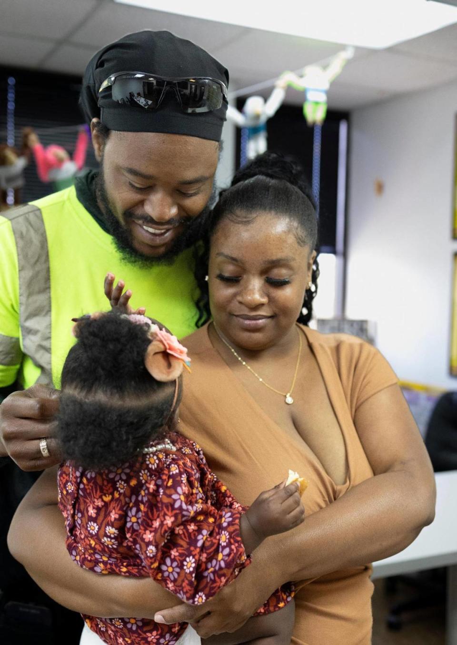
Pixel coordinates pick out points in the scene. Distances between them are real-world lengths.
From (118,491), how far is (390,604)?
2920 millimetres

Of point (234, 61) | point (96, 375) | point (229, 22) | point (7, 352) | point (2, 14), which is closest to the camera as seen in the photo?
point (96, 375)

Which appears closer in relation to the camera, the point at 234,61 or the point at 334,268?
the point at 234,61

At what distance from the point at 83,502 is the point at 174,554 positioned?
18 cm

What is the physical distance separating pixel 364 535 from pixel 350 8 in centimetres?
344

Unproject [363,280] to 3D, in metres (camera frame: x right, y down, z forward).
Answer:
(1.36, -0.42, 6.79)

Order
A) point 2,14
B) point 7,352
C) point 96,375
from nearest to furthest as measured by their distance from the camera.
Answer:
point 96,375 → point 7,352 → point 2,14

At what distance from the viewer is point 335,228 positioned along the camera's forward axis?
6.90 meters

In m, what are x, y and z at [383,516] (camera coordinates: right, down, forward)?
(0.27, 0.34, 1.20)

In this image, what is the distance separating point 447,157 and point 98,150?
491 centimetres

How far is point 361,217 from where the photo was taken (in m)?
6.80

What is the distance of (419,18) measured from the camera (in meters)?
4.04

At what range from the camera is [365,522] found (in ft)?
3.87

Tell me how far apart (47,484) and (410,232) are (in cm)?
540

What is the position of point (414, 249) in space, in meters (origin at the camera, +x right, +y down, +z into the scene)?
(1.67, -0.65, 6.08)

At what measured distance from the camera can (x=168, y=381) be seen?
1.08 meters

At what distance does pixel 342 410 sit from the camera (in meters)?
1.35

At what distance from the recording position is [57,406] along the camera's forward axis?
111cm

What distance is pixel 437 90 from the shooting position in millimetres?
5809

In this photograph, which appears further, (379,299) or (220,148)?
(379,299)

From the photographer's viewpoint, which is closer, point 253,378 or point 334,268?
point 253,378

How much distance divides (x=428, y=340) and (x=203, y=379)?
490cm

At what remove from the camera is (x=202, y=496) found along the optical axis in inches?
43.6
